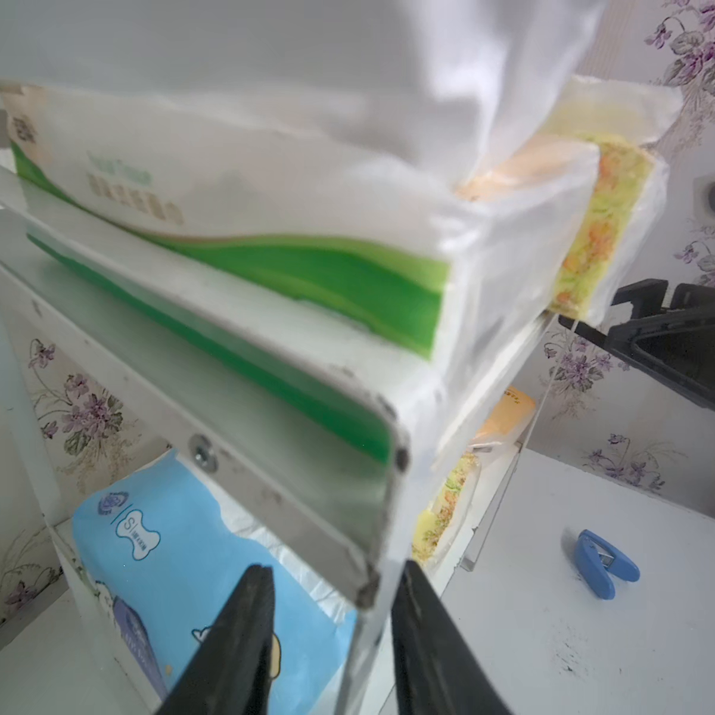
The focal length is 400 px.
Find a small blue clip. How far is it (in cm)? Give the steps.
Location: (598, 564)
Edge pixels: (585, 580), (617, 548)
Size in the image = sqrt((617 - 585)^2 + (580 - 548)^2) = 45 px
True size: about 5.1 cm
Distance = focal length * true size / size in the image = 400 * 5.1 / 45 = 45.3 cm
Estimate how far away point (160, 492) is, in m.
0.20
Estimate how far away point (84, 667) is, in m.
0.32
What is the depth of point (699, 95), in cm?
44.3
